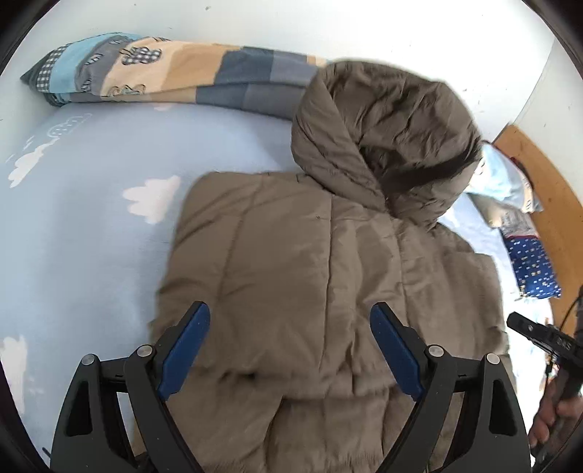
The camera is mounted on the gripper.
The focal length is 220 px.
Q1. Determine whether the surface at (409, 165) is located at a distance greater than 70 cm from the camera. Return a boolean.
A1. False

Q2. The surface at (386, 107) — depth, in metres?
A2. Approximately 0.240 m

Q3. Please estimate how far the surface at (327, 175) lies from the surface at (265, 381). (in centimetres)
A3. Approximately 24.7 cm

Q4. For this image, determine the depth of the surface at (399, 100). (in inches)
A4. Approximately 8.8 in

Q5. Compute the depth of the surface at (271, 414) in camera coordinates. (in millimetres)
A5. Approximately 122 mm

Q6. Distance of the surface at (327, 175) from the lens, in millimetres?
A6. Approximately 285 mm

